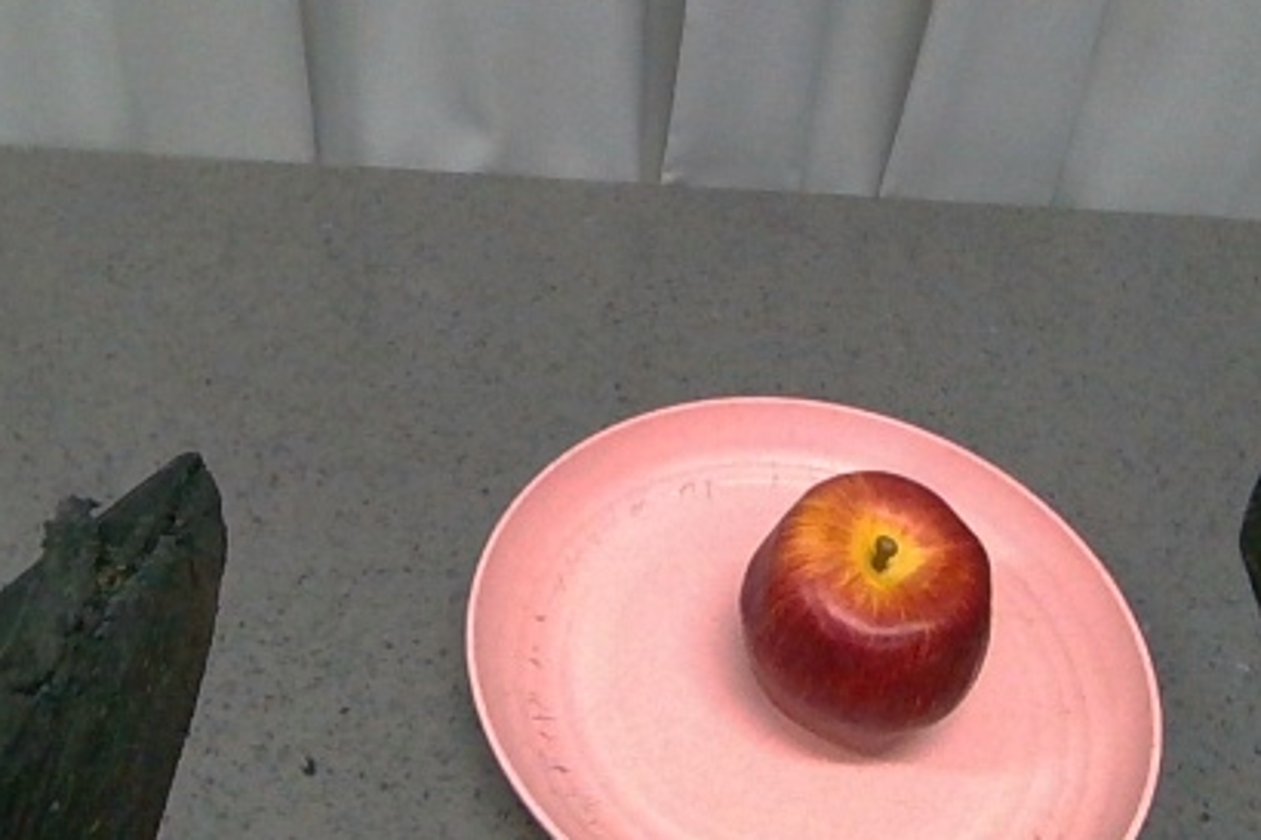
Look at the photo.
In photo terms, if a rope tied to the apple is pulled rightwards, does the apple move away from the centre or toward the centre? -> away from the centre
For a grab at the centre of this view, which way would the grab be too far relative to the apple, right or left? -> left
